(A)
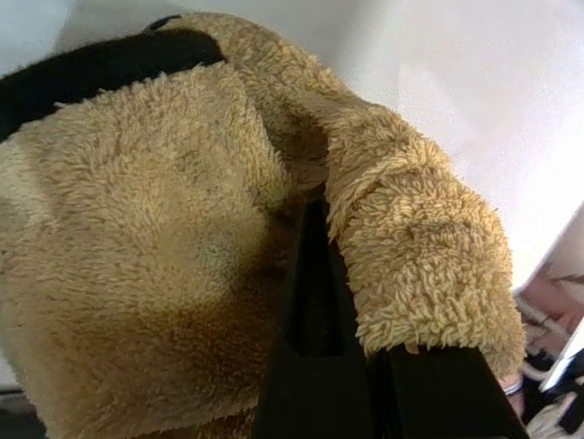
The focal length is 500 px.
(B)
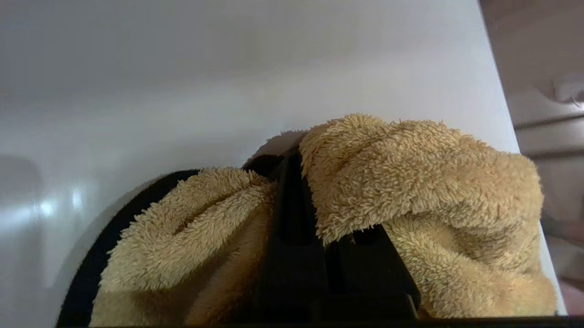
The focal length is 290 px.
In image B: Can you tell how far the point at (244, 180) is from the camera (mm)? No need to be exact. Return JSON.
{"result_mm": 121}
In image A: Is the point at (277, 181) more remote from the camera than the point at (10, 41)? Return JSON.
{"result": false}
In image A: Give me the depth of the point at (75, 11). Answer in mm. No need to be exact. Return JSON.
{"result_mm": 206}
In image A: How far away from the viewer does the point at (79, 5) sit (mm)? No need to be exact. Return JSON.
{"result_mm": 205}
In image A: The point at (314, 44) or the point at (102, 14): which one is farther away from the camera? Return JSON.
{"result": "point at (314, 44)"}
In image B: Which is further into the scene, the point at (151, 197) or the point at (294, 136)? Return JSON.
{"result": "point at (294, 136)"}
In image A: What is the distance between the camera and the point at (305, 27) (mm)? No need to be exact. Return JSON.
{"result_mm": 234}
